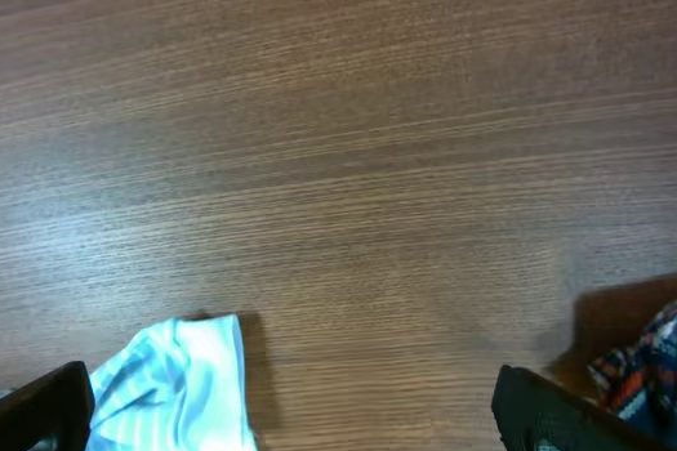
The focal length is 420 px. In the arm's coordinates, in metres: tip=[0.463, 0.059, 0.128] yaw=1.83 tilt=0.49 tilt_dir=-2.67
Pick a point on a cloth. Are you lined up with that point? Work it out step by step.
Cloth: pixel (168, 385)
Going straight down, the gripper lands at: (332, 306)
Gap right in the image ≈ -0.089 m
Gap up in the image ≈ -0.045 m
Image right, in the arm's axes = (cos(yaw), sin(yaw)) = (cos(1.83), sin(1.83)) = (-0.256, 0.967)
Image up, in the arm's axes = (-sin(yaw), cos(yaw)) = (-0.967, -0.256)
Move = gap right · image right + gap up · image up = -0.089 · (-0.256, 0.967) + (-0.045) · (-0.967, -0.256) = (0.066, -0.075) m
Target = tip + move = (0.463, 0.059) + (0.066, -0.075) = (0.529, -0.016) m
Distance to move = √(0.066² + (-0.075)²) = 0.100 m
Lined up (within 0.02 m)? 0.100 ≥ 0.02, so no
